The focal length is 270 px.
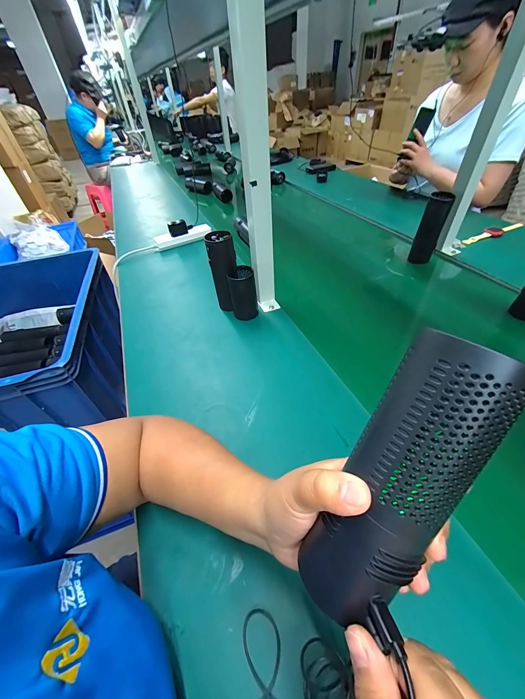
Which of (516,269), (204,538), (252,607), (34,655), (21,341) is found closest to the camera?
(34,655)

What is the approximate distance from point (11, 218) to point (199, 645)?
213.3 centimetres

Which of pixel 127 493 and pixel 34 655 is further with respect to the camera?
pixel 127 493

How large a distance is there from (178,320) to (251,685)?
0.549m

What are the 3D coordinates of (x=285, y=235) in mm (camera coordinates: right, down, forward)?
(135, -662, 1588)

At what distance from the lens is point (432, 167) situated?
3.214 feet

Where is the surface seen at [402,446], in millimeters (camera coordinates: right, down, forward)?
(67, 47, 133)

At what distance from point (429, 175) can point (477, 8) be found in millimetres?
387

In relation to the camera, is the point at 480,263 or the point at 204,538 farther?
the point at 480,263

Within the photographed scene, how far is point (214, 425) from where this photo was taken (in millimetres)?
422

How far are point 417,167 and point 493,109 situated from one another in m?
0.500

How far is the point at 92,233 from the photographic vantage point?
2.268 meters

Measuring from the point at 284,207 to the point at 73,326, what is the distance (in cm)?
121.0

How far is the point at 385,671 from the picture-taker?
5.01 inches

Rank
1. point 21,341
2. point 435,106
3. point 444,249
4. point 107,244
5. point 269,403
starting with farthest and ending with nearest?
point 107,244, point 435,106, point 21,341, point 444,249, point 269,403

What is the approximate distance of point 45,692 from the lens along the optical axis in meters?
0.148

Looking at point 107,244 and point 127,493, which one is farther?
point 107,244

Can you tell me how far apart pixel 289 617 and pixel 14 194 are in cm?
229.5

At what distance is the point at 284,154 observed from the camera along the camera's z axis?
67.36 inches

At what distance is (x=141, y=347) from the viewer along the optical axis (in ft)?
1.842

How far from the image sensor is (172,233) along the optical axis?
34.89 inches

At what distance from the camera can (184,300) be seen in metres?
0.672

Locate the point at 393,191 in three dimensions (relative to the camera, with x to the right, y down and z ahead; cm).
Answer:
(56.4, -68.0, 118.2)
